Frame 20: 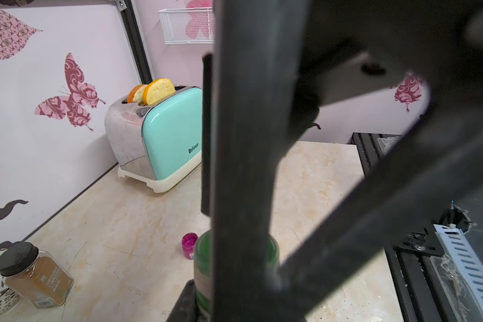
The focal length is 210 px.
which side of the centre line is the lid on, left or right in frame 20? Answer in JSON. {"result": "left"}
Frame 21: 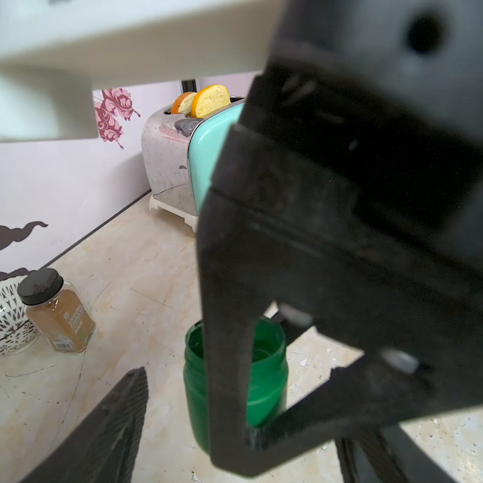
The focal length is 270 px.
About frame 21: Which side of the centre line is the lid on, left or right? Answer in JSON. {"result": "left"}
